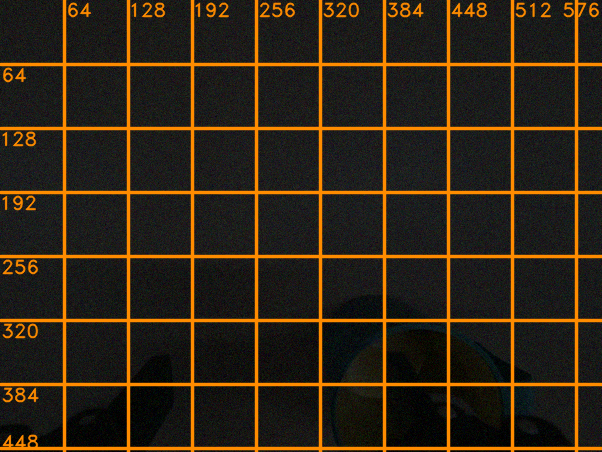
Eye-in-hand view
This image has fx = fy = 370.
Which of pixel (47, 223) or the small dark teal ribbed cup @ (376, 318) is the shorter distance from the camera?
The small dark teal ribbed cup @ (376, 318)
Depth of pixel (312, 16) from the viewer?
259 mm
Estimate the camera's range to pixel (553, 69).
258 mm
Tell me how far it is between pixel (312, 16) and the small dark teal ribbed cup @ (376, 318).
213 mm
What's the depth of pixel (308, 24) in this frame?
259 mm
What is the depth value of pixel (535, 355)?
256 mm
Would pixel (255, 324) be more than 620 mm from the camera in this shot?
No
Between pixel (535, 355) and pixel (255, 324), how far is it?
201 mm
